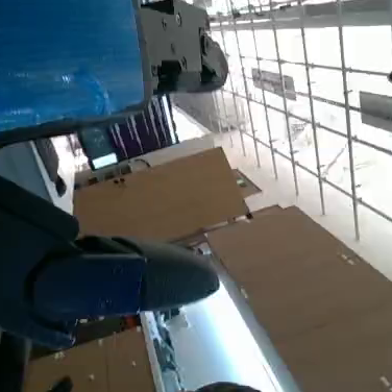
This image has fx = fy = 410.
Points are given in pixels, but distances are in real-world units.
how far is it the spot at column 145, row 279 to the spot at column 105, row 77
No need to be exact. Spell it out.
Four centimetres.
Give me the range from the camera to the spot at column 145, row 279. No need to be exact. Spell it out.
Nine centimetres.
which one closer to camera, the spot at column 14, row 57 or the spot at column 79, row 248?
The spot at column 14, row 57.
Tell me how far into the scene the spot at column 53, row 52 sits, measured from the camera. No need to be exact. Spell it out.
Six centimetres.
